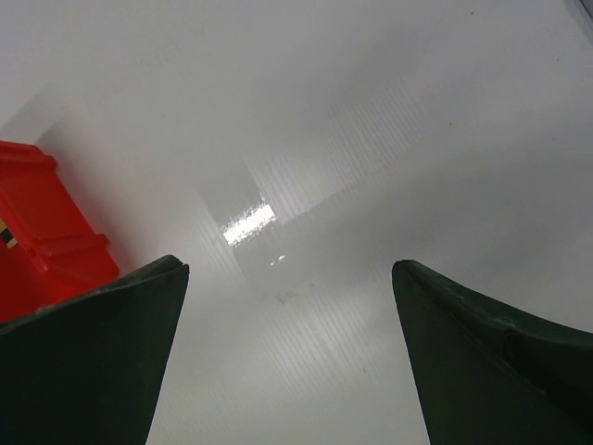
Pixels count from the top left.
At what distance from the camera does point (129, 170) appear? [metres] Somewhere near 0.328 m.
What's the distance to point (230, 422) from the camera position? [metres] 0.328 m, roughly.
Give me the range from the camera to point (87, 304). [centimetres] About 9.2 cm from the camera.
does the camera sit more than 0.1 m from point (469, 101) yep
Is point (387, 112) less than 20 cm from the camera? nope
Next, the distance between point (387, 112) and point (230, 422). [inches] Somewhere around 11.8 in.
